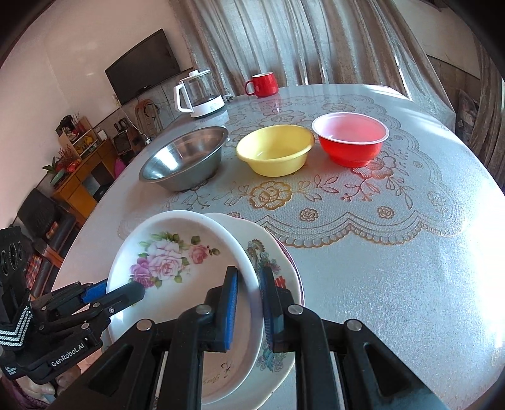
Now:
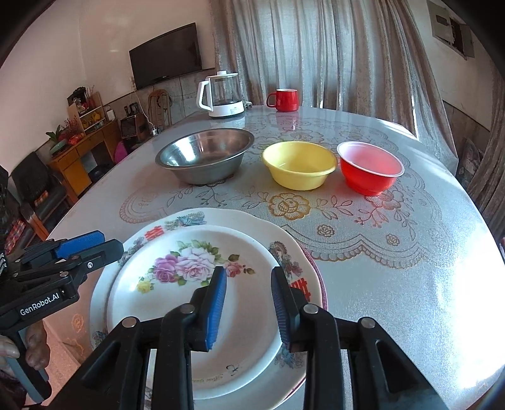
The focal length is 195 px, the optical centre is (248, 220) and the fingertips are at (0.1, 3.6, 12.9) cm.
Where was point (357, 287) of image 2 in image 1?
[346, 272]
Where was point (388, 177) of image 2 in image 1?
[372, 144]
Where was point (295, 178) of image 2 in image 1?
[273, 164]
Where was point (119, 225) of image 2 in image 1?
[119, 244]
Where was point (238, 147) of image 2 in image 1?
[215, 144]
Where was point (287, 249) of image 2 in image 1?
[265, 246]
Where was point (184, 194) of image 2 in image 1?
[171, 202]
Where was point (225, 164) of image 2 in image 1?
[202, 165]
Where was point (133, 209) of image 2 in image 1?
[129, 226]
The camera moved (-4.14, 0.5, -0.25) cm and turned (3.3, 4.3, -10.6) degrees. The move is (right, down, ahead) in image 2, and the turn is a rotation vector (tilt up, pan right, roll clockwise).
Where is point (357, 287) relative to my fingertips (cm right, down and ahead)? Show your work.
In image 1: (346, 272)
Lens distortion: too large to triangulate
Estimated depth ≈ 16.3 cm
Right of the camera ≈ 10.9 cm
Down from the camera ≈ 6.7 cm
Offset = (right, down, depth) - fingertips = (10.9, 6.7, 16.3) - (0.1, 3.6, 12.9) = (10.8, 3.1, 3.4) cm
If I closed now, would that point be between the fingertips? no
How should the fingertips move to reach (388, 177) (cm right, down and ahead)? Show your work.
In image 1: (372, 144)
Lens distortion: too large to triangulate
Estimated depth ≈ 21.0 cm
Right of the camera ≈ 19.2 cm
Down from the camera ≈ -5.9 cm
Offset = (right, down, depth) - fingertips = (19.2, -5.9, 21.0) - (0.1, 3.6, 12.9) = (19.1, -9.5, 8.1) cm
If I closed now, would that point be between the fingertips? no
